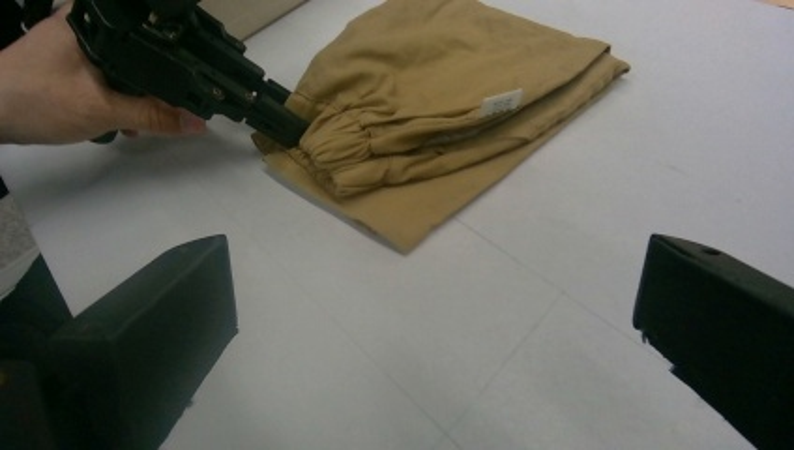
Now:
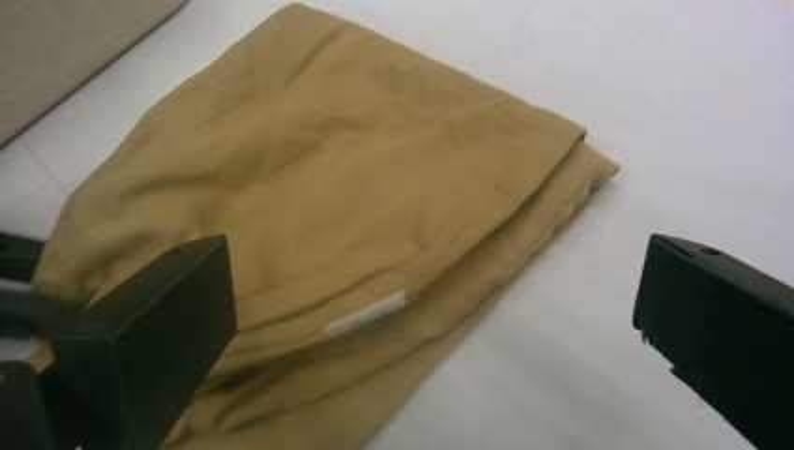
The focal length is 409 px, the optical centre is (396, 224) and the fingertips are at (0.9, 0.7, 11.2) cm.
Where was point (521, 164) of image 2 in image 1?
[573, 59]
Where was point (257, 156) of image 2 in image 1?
[415, 50]
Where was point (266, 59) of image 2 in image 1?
[415, 4]
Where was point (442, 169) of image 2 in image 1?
[524, 66]
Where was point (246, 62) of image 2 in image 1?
[403, 4]
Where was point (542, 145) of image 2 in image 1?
[583, 52]
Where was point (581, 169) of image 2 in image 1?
[608, 63]
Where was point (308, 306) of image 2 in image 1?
[461, 109]
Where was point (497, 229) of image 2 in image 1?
[562, 86]
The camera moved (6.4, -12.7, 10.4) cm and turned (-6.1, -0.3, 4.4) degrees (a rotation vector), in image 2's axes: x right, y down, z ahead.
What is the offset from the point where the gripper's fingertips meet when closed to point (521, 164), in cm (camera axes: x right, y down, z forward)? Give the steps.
Same point in image 1: (573, 59)
Lens distortion: small
Corrected for the turn = (573, 59) rotated by (6.1, 0.3, -4.4) degrees = (569, -9)
Parallax in y = -9 - 164 = -173 px
Pixels from centre = -9 - 224 = -233 px
Depth = (focal length × move down - pixels from centre × move ahead) / parallax = (409 × (-12.7) - (-233) × 10.4) / (-173) = (-5194.3 - (-2423.2)) / (-173) = -2771.1 / (-173) = 16.0 cm
Right of the camera = (x - centre x) × depth / focal length = (521 - 396) × 16.0 / 409 = 4.9 cm
Down from the camera = (y - centre y) × depth / focal length = (164 - 224) × 16.0 / 409 = -2.3 cm
From the fingertips = (right, down, depth) - fingertips = (4.9, -2.3, 16.0) - (0.9, 0.7, 11.2) = (4.0, -3.0, 4.8) cm
Would closing now pinch that exact spot? no
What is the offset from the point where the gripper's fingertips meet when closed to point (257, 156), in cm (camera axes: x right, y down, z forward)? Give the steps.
Same point in image 1: (415, 50)
Lens distortion: small
Corrected for the turn = (415, 50) rotated by (6.1, 0.3, -4.4) degrees = (402, -5)
Parallax in y = -5 - 156 = -161 px
Pixels from centre = -5 - 224 = -229 px
Depth = (focal length × move down - pixels from centre × move ahead) / parallax = (409 × (-12.7) - (-229) × 10.4) / (-161) = (-5194.3 - (-2381.6)) / (-161) = -2812.7 / (-161) = 17.5 cm
Right of the camera = (x - centre x) × depth / focal length = (257 - 396) × 17.5 / 409 = -5.9 cm
Down from the camera = (y - centre y) × depth / focal length = (156 - 224) × 17.5 / 409 = -2.9 cm
From the fingertips = (right, down, depth) - fingertips = (-5.9, -2.9, 17.5) - (0.9, 0.7, 11.2) = (-6.8, -3.6, 6.3) cm
Would closing now pinch that exact spot? no
